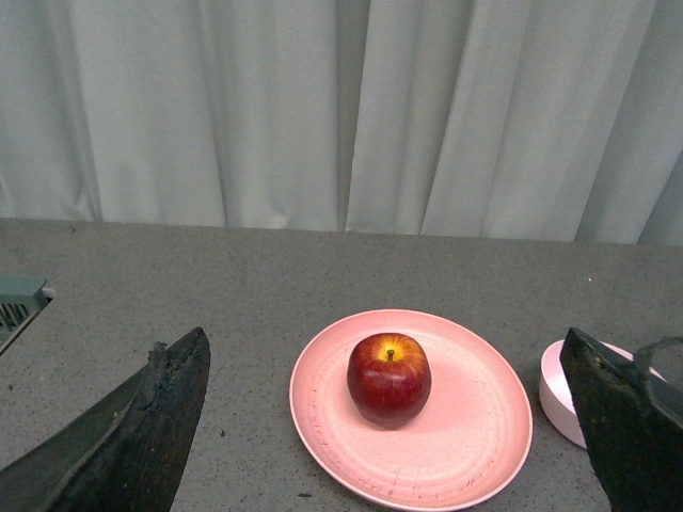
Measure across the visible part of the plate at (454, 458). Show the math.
Real size: about 22.2 cm
Edge pixels: (291, 410), (529, 410)
Apparent size = 529 - 291 = 238 px
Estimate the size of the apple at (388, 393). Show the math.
Real size: about 8.3 cm
Edge pixels: (388, 333), (388, 427)
Apparent size = 427 - 333 = 94 px
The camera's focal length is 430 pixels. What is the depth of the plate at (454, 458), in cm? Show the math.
Distance from the camera = focal length * real size / apparent size = 430 * 22.2 / 238 = 40.1 cm
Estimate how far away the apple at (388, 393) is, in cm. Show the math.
Distance from the camera = focal length * real size / apparent size = 430 * 8.3 / 94 = 38.0 cm
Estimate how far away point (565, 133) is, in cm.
62.4
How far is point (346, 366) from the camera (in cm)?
45.4
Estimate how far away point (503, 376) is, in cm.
43.6
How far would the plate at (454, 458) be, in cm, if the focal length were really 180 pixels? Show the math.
Distance from the camera = focal length * real size / apparent size = 180 * 22.2 / 238 = 16.8 cm
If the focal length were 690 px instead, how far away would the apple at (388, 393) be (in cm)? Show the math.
Distance from the camera = focal length * real size / apparent size = 690 * 8.3 / 94 = 60.9 cm
